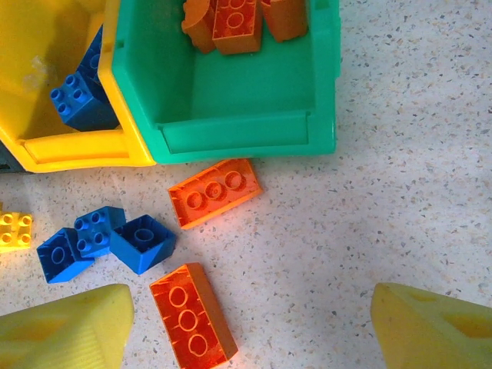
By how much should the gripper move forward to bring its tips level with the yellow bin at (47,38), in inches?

8.4 in.

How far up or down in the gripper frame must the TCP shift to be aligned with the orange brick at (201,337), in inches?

You'd move 3.7 in down.

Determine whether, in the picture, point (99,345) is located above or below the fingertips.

In the picture, point (99,345) is below the fingertips.

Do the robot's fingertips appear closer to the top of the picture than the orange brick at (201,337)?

Yes.

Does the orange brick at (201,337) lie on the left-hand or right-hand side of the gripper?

Left, that's it.

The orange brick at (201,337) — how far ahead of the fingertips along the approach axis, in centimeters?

5.7 cm forward.

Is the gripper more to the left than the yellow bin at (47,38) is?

No.

